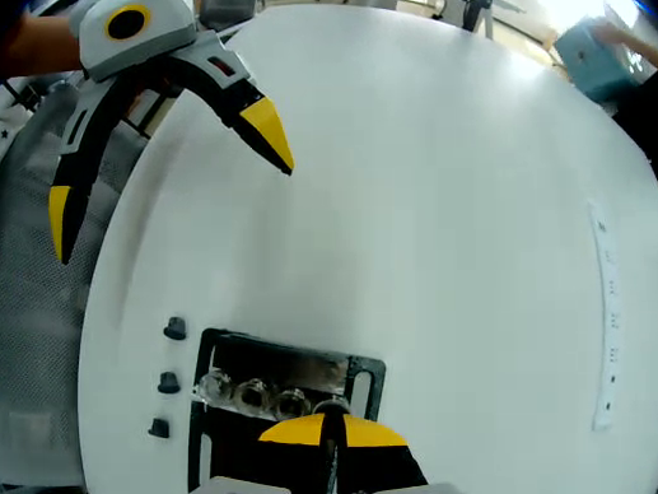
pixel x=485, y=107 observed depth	11 inches
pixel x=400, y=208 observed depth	9 inches
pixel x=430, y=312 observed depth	8 inches
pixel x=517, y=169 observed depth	10 inches
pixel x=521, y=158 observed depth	10 inches
